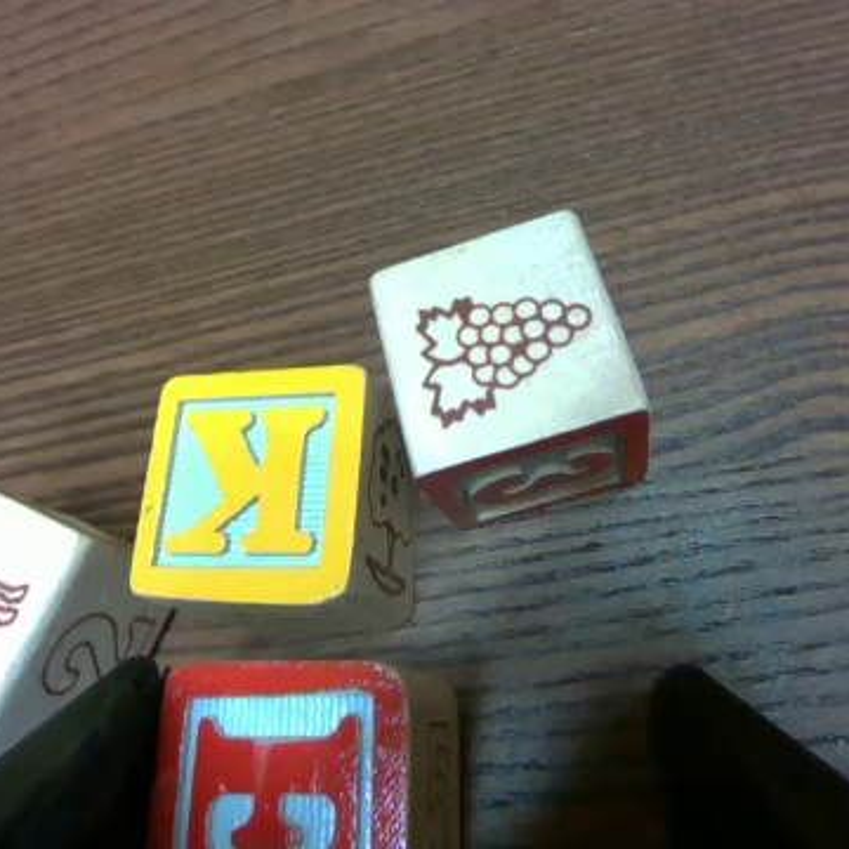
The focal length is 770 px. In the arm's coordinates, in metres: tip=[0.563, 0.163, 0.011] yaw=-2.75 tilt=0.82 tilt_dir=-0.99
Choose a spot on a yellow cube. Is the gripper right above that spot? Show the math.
Yellow cube: at (279, 503)
Where the gripper would land: (430, 702)
Offset right in the picture ≈ -0.016 m
Offset up in the picture ≈ 0.023 m
Picture right, in the arm's axes = (cos(yaw), sin(yaw)) = (cos(-2.75), sin(-2.75)) = (-0.924, -0.382)
Picture up, in the arm's axes = (-sin(yaw), cos(yaw)) = (0.382, -0.924)
Move = offset right × picture right + offset up × picture up = -0.016 × (-0.924, -0.382) + 0.023 × (0.382, -0.924) = (0.024, -0.015) m
Target = tip + move = (0.563, 0.163) + (0.024, -0.015) = (0.587, 0.148) m
Length of the move = √(0.024² + (-0.015)²) = 0.028 m
Lined up (within 0.02 m)? 0.028 ≥ 0.02, so no
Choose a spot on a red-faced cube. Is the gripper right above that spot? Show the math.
Red-faced cube: at (520, 392)
Where the gripper would land: (430, 702)
Offset right in the picture ≈ 0.013 m
Offset up in the picture ≈ 0.036 m
Picture right, in the arm's axes = (cos(yaw), sin(yaw)) = (cos(-2.75), sin(-2.75)) = (-0.924, -0.382)
Picture up, in the arm's axes = (-sin(yaw), cos(yaw)) = (0.382, -0.924)
Move = offset right × picture right + offset up × picture up = 0.013 × (-0.924, -0.382) + 0.036 × (0.382, -0.924) = (0.002, -0.038) m
Target = tip + move = (0.563, 0.163) + (0.002, -0.038) = (0.565, 0.125) m
Length of the move = √(0.002² + (-0.038)²) = 0.038 m
Lined up (within 0.02 m)? 0.038 ≥ 0.02, so no
